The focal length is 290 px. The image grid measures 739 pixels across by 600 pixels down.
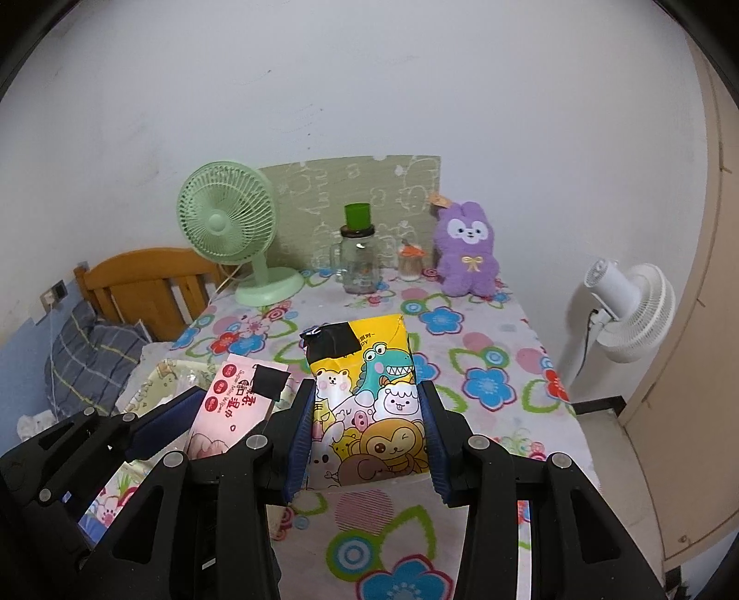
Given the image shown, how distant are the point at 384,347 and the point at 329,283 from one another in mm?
564

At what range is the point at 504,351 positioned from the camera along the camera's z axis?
0.425m

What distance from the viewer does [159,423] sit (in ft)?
0.322

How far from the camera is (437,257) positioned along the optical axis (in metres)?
0.696

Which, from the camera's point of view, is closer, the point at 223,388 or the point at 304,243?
the point at 223,388

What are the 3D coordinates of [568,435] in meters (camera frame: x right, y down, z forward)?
(0.259, 0.154, 0.275)

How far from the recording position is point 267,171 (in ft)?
1.988

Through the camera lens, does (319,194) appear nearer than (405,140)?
No

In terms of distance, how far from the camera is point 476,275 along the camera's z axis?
1.805 feet

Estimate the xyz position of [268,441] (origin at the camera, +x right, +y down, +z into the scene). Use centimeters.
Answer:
(-3.0, 3.8, 7.7)

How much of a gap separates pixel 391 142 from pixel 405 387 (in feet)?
2.011

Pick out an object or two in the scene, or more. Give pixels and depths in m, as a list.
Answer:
- yellow cartoon pack (365,406): 0.102 m

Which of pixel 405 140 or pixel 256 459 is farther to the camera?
pixel 405 140

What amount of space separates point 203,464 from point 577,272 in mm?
906

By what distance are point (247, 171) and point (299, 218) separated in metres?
0.256

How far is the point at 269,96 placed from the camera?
496mm

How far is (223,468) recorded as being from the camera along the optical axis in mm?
63

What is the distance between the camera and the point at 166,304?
0.818 meters
